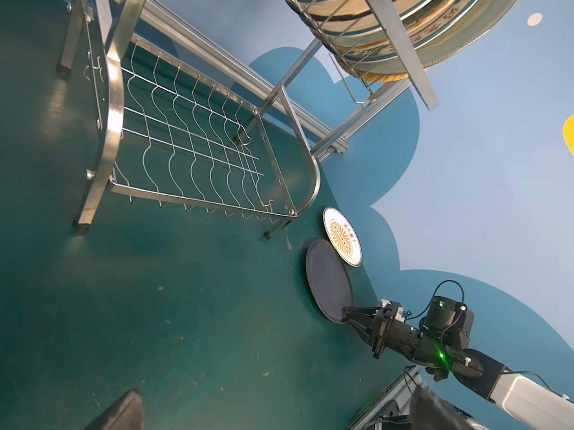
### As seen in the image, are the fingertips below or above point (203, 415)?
The fingertips appear above point (203, 415) in the image.

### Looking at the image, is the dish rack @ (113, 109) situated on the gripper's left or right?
Pretty sure it's left.

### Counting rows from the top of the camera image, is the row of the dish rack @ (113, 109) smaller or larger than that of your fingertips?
The row number is smaller for the dish rack @ (113, 109).

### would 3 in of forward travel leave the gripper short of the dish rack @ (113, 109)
yes

